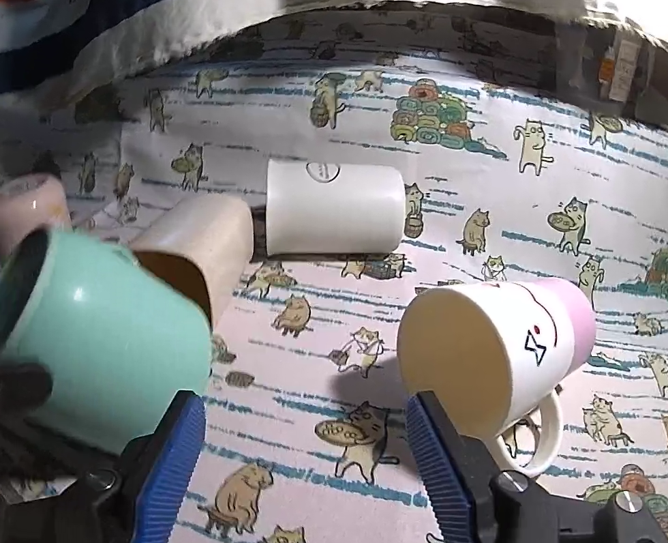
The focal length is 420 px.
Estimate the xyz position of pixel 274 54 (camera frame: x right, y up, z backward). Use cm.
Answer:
(-6.7, 25.8, -44.5)

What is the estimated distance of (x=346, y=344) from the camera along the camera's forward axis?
268 mm

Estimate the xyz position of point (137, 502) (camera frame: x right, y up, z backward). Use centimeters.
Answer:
(-3.8, -4.6, -6.7)

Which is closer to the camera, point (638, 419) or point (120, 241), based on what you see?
point (638, 419)

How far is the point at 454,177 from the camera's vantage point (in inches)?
14.67

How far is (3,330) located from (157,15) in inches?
10.42

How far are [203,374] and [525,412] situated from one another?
5.89 inches

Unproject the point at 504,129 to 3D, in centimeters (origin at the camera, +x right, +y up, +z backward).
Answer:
(15.7, 12.9, -34.5)

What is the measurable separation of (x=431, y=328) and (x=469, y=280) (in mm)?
170

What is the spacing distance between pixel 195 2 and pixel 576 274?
0.406 m

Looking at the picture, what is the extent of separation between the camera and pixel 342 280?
1.093 ft

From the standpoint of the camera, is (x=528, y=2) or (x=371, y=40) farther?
(x=371, y=40)

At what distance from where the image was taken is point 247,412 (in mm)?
216

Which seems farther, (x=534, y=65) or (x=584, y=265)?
(x=534, y=65)

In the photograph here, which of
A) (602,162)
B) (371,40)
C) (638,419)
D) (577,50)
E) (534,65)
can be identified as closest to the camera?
(638,419)

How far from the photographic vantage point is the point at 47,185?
27.1 cm

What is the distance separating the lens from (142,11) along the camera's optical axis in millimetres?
267

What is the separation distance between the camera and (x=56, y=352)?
121mm

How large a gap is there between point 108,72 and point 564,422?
1.471 ft

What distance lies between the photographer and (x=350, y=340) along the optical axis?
27.1cm

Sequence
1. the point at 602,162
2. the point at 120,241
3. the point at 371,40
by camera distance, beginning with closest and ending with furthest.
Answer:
the point at 602,162 → the point at 120,241 → the point at 371,40

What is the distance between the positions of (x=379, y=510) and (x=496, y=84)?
1.207ft

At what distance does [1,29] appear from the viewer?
0.338 metres
